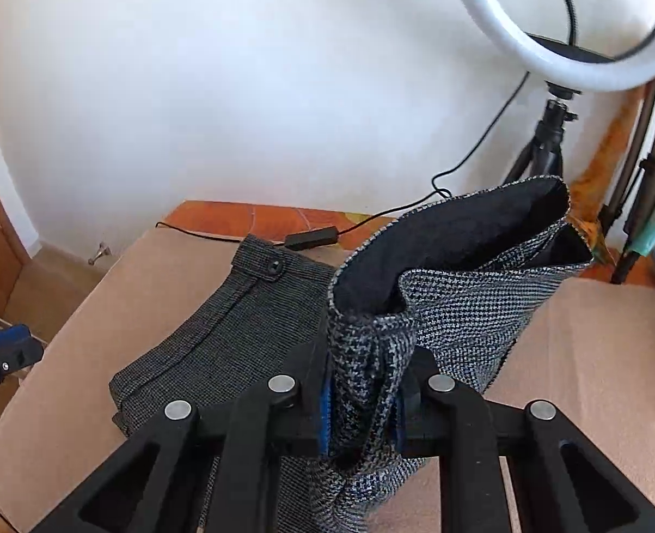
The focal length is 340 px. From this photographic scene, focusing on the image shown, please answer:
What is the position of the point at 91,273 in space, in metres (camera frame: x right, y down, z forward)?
(-0.868, 0.048, 1.019)

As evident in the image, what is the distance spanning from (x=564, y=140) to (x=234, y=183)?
473 mm

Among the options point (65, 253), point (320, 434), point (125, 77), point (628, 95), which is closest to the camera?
point (320, 434)

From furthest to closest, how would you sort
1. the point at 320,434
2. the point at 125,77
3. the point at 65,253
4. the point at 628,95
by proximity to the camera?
the point at 65,253
the point at 125,77
the point at 628,95
the point at 320,434

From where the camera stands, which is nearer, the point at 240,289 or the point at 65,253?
the point at 240,289

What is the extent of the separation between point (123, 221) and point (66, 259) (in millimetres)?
688

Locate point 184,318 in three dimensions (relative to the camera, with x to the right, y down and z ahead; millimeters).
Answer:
(-165, 62, 362)

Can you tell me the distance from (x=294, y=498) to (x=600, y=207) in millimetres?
417

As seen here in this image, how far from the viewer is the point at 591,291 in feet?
1.016

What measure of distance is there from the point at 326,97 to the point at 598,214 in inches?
13.99

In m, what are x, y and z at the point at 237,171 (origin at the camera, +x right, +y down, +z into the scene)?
(-0.141, -0.142, 0.492)

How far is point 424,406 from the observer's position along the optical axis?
0.245ft

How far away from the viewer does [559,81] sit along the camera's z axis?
8.25 inches

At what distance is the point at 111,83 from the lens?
0.446 meters

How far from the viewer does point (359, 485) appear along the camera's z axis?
10.0 cm

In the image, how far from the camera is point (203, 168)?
0.507 metres

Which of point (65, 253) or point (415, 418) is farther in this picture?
point (65, 253)

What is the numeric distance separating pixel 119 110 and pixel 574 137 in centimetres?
71.0

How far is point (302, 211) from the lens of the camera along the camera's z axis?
1.624 ft

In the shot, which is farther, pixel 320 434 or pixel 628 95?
pixel 628 95

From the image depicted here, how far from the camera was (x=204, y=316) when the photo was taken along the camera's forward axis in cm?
33.0

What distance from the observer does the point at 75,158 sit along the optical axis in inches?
24.57

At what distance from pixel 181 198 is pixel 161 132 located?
13.3cm
